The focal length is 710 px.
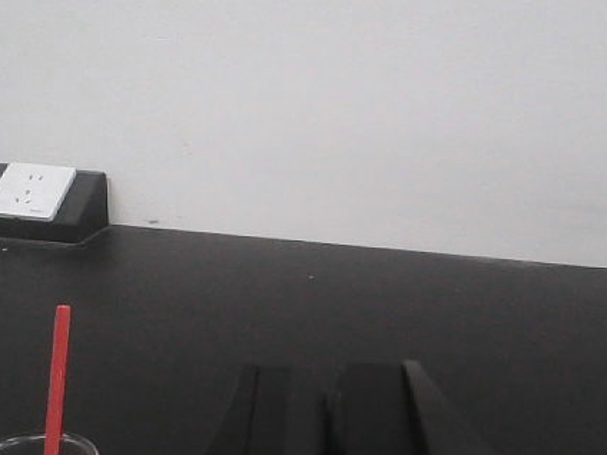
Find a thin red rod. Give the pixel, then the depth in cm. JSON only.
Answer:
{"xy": [53, 409], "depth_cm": 32.2}

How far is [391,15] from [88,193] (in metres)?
0.417

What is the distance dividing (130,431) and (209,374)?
0.301 feet

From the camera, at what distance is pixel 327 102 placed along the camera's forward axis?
2.739 ft

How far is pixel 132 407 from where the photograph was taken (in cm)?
50.6

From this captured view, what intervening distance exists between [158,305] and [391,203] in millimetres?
324

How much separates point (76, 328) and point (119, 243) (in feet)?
0.765

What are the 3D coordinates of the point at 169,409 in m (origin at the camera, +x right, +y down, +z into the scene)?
(-0.094, 0.129, 0.505)

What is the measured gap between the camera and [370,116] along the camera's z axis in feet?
2.733

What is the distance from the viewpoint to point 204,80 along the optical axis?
0.845m

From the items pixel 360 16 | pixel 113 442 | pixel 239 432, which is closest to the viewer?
pixel 239 432

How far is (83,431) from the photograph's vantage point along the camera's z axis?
47.4 cm

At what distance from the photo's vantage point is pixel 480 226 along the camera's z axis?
0.858 m

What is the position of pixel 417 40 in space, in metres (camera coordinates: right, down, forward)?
(0.130, -0.213, 0.800)

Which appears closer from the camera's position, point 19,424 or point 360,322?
point 19,424

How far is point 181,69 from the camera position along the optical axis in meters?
0.844

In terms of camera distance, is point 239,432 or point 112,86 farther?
point 112,86

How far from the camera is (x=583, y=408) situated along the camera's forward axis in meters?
0.539
